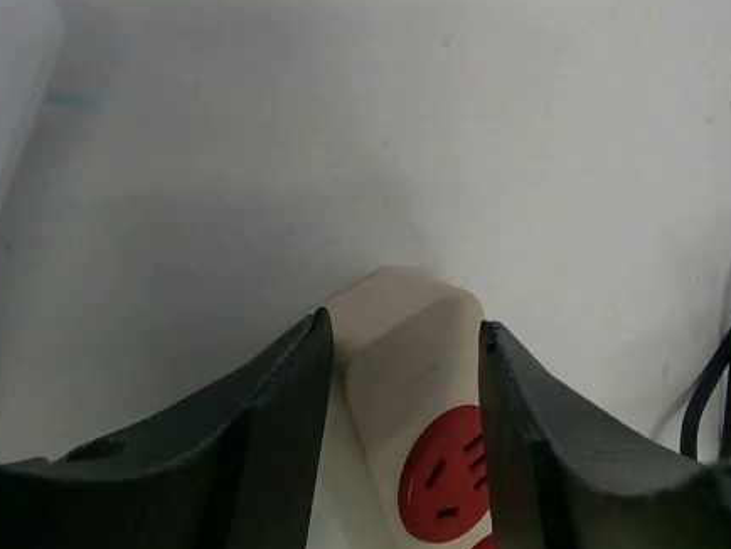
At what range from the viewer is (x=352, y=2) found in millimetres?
164

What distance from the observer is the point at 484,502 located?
176 mm

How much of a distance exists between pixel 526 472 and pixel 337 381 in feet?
0.256

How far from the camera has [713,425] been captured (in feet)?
1.067

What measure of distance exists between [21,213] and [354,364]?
7.3cm

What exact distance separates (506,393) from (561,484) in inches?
1.54

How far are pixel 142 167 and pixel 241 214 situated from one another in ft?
0.081

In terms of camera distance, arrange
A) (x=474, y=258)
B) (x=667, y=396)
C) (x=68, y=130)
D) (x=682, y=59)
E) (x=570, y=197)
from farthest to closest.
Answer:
(x=667, y=396) → (x=682, y=59) → (x=570, y=197) → (x=474, y=258) → (x=68, y=130)

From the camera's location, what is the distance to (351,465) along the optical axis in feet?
0.533

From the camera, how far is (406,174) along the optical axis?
18.3cm

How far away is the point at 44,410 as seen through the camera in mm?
141

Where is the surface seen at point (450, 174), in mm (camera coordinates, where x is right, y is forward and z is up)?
(25, 193, 30)

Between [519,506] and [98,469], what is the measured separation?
48 mm

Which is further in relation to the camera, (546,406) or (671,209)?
(671,209)

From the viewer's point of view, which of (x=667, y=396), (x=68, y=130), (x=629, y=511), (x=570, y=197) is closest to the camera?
(x=629, y=511)

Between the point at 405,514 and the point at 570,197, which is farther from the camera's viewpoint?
the point at 570,197

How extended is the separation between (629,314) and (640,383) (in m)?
0.036

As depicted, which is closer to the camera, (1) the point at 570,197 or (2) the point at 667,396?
(1) the point at 570,197

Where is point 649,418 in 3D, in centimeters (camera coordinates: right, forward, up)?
(12.7, 28.6, -6.5)

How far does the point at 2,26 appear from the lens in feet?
0.322

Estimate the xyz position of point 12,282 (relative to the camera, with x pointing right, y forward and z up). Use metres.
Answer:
(-0.067, 0.133, -0.001)

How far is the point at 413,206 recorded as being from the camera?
0.613 feet

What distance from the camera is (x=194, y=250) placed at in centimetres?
15.2
